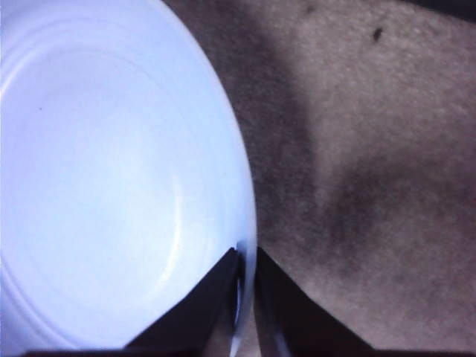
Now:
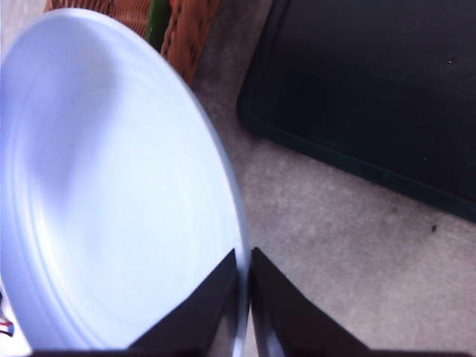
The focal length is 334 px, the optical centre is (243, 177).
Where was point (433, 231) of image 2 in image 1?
[375, 40]
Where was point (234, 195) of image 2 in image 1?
moved
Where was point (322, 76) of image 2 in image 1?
out of view
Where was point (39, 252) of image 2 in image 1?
out of view
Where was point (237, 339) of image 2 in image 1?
moved
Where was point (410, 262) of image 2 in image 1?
[331, 103]
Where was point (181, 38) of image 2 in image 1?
out of view
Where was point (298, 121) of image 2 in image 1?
out of view
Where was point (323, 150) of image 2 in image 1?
out of view
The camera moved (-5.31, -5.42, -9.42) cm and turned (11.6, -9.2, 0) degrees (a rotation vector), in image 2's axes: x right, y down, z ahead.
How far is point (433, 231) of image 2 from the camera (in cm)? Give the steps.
Same point in image 1: (375, 40)
Lens distortion: small
With the camera's turn undone = (375, 40) rotated by (-11.6, 9.2, 0) degrees = (431, 107)
Shift in y = 107 - 231 = -124 px
Pixels from centre = 107 - 177 = -70 px
Depth = (focal length * move down - pixels from centre * move ahead) / shift = (334 * (-5.42) - (-70) * (-9.42)) / (-124) = (-1810.28 - 659.4) / (-124) = -2469.68 / (-124) = 19.9 cm
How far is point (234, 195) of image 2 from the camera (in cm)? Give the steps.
Same point in image 1: it moved, so can't triangulate
Depth ≈ 9.9 cm
